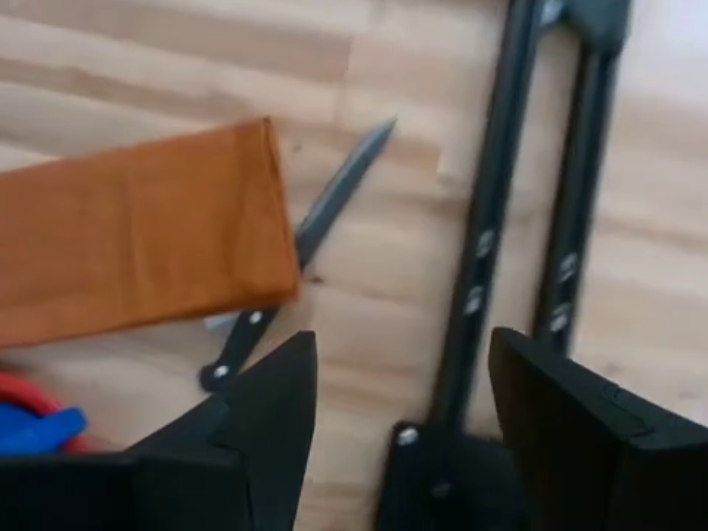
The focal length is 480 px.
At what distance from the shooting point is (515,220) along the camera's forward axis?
1.019 ft

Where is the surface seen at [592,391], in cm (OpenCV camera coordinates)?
(3.6, 1.9, 7.2)

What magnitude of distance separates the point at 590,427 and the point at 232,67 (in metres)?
0.32

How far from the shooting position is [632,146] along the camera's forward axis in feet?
1.03

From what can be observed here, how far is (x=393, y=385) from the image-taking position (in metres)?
0.31

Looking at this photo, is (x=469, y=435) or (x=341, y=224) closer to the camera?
(x=469, y=435)

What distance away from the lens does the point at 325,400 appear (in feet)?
1.01

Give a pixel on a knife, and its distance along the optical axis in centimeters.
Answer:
(304, 252), 31.3 centimeters

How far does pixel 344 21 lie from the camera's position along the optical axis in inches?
12.86

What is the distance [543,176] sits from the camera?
1.026 feet

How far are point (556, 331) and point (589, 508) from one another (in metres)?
0.24

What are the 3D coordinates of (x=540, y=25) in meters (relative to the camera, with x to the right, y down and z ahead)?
(0.123, -0.158, 0.311)

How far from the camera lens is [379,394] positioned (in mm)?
308

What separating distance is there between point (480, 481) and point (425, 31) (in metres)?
0.29

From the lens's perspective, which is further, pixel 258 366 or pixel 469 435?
pixel 469 435

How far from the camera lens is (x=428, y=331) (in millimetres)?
311

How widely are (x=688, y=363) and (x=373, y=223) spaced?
0.733 ft

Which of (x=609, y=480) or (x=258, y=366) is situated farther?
(x=258, y=366)

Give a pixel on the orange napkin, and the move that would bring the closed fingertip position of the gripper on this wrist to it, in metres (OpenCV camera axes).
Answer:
(112, 235), offset (-0.167, -0.038, 0.198)
